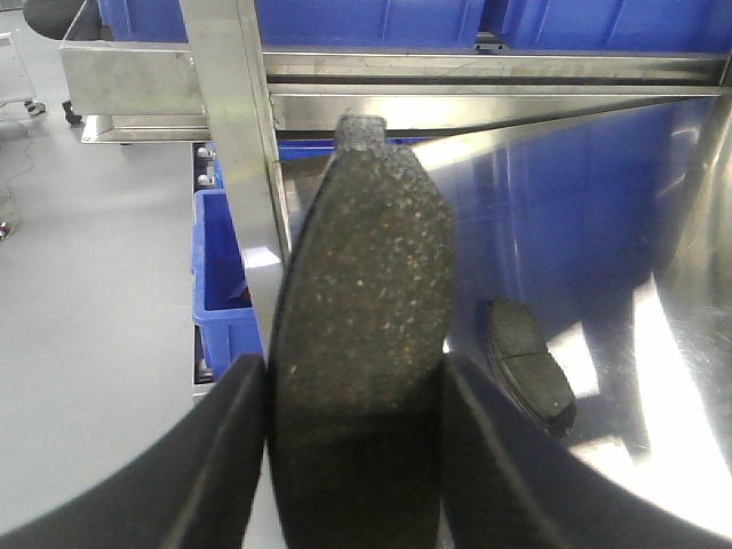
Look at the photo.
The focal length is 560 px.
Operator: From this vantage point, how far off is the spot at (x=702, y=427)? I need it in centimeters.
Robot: Looks like 33 cm.
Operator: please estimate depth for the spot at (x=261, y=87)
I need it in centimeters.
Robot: Approximately 55 cm.
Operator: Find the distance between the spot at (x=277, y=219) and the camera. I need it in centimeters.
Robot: Depth: 64 cm.
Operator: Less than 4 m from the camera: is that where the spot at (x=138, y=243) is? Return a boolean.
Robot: True
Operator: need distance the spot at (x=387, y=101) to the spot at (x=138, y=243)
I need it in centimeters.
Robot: It comes to 140 cm.
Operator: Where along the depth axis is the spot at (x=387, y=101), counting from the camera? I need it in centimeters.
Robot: It's roughly 60 cm from the lens.
